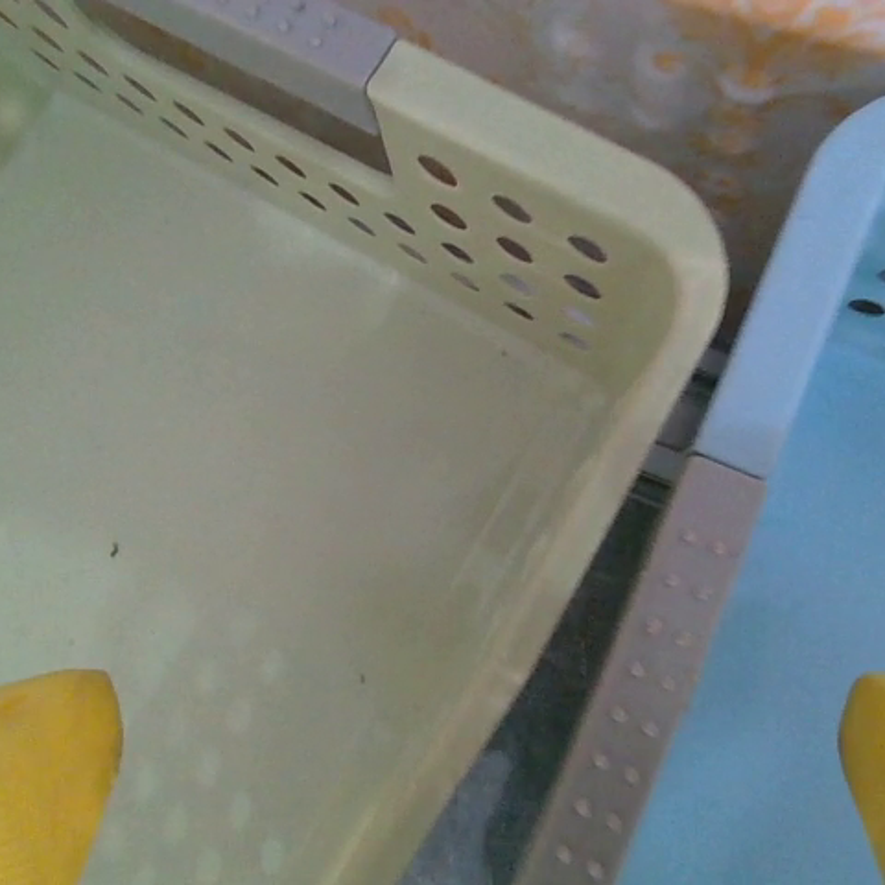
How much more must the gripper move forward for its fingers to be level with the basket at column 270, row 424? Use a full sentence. The along-axis distance from the fingertips to the basket at column 270, row 424 works out to 107 mm.
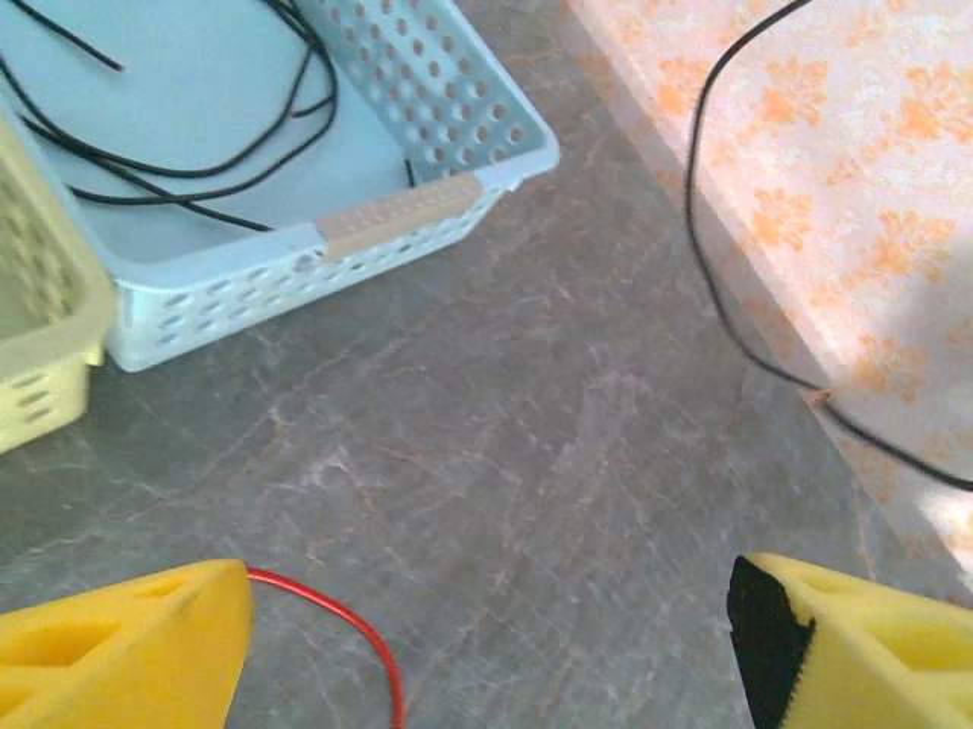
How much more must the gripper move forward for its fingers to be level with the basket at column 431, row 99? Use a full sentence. The along-axis distance from the fingertips to the basket at column 431, row 99 works out to 283 mm.
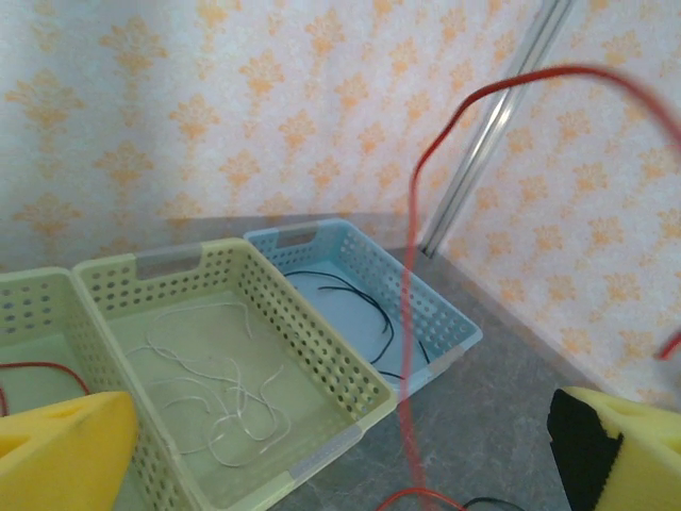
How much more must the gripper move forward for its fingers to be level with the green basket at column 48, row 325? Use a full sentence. The along-axis distance from the fingertips to the green basket at column 48, row 325 works out to 278 mm.
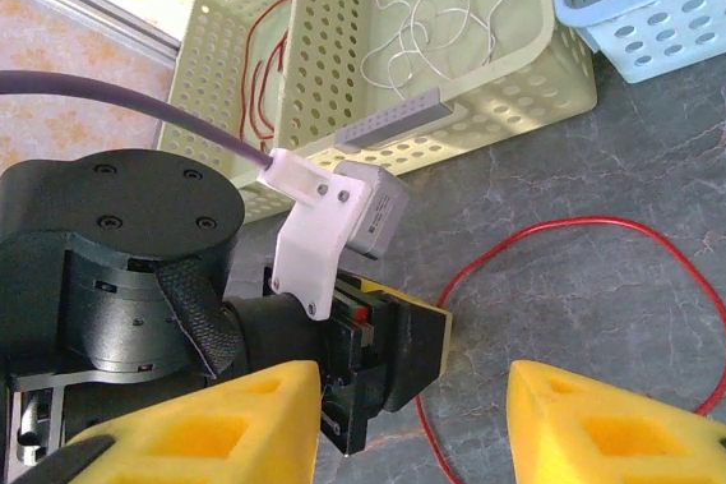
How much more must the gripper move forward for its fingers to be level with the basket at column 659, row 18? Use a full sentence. The along-axis distance from the fingertips to the basket at column 659, row 18 works out to 161 mm.
